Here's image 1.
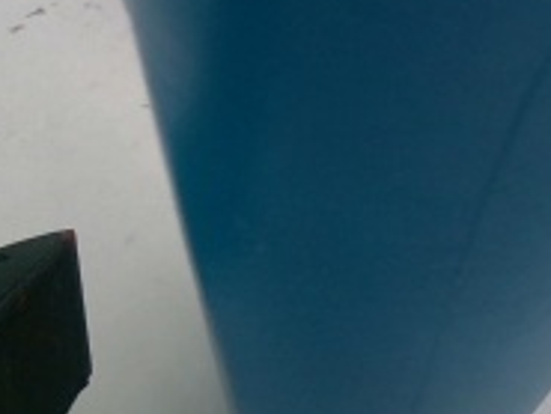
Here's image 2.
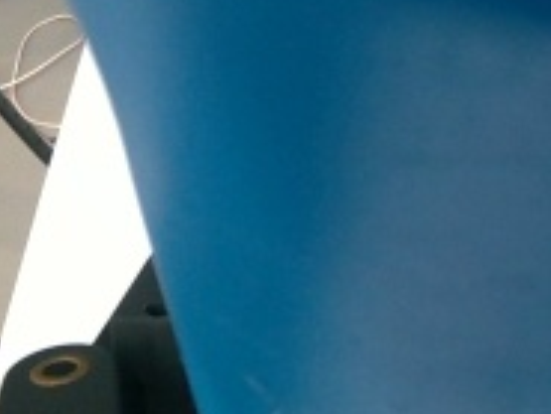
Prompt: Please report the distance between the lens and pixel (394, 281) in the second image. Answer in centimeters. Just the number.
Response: 4.7

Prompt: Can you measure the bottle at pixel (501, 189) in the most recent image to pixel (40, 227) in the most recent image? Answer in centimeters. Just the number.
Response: 37.0

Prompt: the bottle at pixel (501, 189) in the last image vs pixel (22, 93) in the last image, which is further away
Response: pixel (22, 93) in the last image

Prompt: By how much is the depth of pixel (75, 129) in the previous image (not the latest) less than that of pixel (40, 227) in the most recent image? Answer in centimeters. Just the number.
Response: 16.3

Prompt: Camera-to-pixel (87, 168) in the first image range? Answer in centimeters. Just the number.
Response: 20.7

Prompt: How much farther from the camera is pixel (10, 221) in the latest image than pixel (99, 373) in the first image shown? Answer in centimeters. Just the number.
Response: 121.4

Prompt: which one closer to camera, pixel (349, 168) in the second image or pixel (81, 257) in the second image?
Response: pixel (349, 168) in the second image

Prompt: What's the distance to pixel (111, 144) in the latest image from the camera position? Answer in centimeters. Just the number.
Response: 41.6

